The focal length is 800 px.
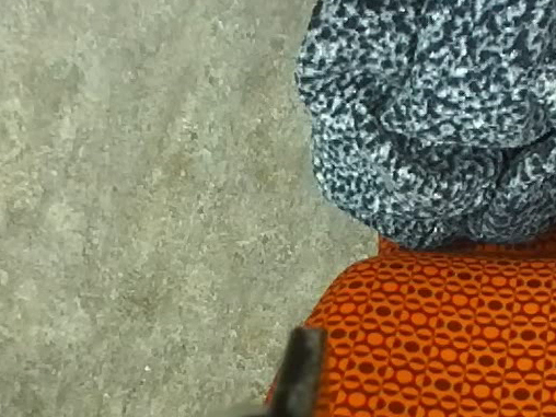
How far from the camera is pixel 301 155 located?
57.33 inches

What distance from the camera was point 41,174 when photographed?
5.521 ft

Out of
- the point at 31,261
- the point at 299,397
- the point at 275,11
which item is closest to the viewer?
the point at 299,397

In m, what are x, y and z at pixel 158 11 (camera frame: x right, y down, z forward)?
(-0.201, -0.338, 1.446)

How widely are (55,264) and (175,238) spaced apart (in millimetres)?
305

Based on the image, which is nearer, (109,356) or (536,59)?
(536,59)

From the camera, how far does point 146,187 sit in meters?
1.61

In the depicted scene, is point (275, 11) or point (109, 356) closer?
point (275, 11)

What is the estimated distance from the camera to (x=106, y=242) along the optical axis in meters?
1.70

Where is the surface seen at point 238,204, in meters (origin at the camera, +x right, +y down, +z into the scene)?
(-0.073, -0.007, 1.548)

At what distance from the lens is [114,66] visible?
1.52 meters

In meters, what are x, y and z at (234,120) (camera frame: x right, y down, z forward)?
(-0.074, -0.156, 1.476)

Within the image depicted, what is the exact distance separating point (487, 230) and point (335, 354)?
0.638ft

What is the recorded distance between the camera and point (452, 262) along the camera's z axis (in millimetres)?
706

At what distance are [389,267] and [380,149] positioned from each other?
0.12 meters

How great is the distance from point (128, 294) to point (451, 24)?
1.29 metres

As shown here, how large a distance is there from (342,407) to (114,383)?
1362 millimetres

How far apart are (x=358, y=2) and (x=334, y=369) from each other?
0.921ft

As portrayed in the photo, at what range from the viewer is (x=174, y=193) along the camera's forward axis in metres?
1.59

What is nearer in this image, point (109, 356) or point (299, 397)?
point (299, 397)

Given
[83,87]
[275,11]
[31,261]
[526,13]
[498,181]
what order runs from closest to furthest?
1. [526,13]
2. [498,181]
3. [275,11]
4. [83,87]
5. [31,261]

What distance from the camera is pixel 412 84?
0.60 m

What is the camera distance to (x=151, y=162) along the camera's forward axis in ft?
5.19
